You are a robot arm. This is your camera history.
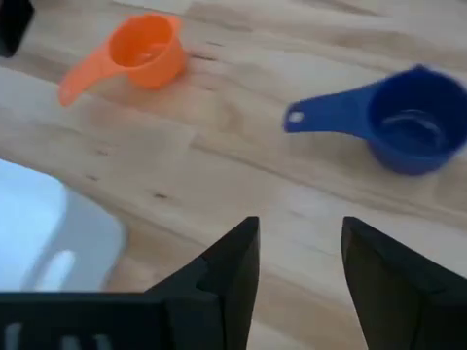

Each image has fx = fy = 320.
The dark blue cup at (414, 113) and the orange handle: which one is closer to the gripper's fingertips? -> The dark blue cup
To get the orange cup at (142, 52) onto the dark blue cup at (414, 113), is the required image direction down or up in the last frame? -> Down
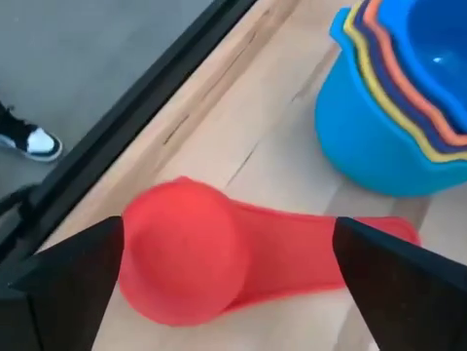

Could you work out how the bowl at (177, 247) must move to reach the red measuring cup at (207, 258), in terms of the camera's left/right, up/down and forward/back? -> 10 millimetres to the right, 4 millimetres down, 0 millimetres back
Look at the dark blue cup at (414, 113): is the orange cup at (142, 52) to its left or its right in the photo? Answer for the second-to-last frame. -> Left
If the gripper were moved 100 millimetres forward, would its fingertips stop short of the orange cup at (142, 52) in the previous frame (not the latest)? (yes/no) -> Yes
